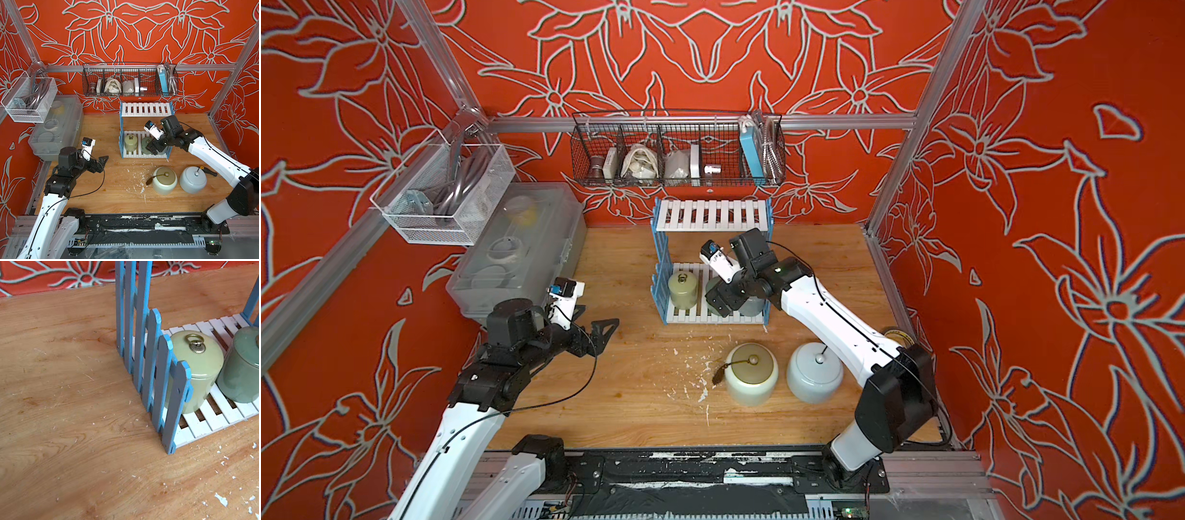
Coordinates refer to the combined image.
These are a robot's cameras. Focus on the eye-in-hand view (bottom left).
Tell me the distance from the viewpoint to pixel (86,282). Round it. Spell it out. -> Twenty-three inches.
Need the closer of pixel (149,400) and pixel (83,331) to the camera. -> Pixel (149,400).
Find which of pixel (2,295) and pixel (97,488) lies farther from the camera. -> Pixel (2,295).
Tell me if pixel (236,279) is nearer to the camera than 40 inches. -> Yes.
